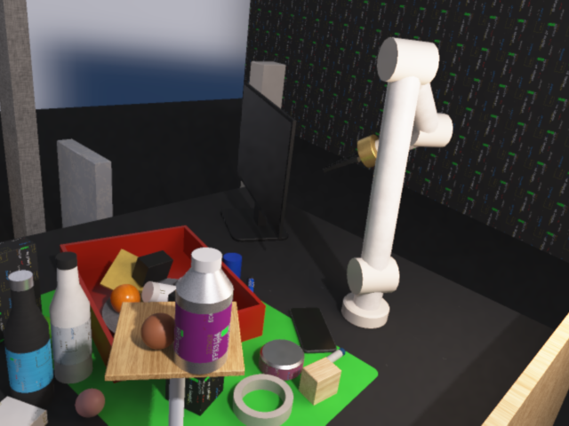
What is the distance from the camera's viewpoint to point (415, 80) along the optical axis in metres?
0.927

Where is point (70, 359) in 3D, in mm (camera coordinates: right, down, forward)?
(-355, 245, 834)

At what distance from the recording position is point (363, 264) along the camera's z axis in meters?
1.052

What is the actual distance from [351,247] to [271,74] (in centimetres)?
110.2

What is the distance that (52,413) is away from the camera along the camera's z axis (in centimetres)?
79.3

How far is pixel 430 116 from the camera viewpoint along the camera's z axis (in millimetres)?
1073

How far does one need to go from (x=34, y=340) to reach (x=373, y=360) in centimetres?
61.3

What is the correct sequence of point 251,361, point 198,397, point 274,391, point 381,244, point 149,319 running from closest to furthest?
point 149,319
point 198,397
point 274,391
point 251,361
point 381,244

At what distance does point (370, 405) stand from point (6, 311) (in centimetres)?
67.6

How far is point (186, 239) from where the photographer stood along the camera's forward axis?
1281mm

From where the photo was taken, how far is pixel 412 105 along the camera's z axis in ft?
3.095

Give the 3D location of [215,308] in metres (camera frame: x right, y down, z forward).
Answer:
(-0.069, 0.097, 0.499)

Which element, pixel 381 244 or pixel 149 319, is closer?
pixel 149 319

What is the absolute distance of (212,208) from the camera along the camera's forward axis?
5.255 ft

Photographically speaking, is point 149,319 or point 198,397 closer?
point 149,319

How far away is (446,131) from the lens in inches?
44.92

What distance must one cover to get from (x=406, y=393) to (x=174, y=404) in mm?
480
